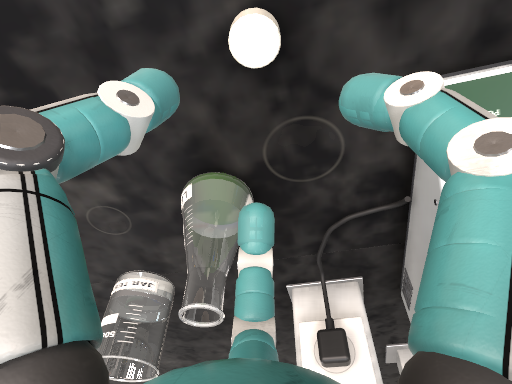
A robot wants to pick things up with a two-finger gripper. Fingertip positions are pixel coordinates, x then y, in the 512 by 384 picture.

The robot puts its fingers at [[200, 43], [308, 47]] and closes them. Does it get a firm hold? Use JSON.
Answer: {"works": true}

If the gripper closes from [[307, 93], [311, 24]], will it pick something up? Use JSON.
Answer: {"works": false, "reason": "misses"}

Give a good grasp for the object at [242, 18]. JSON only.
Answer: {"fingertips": [[215, 33], [294, 38]]}

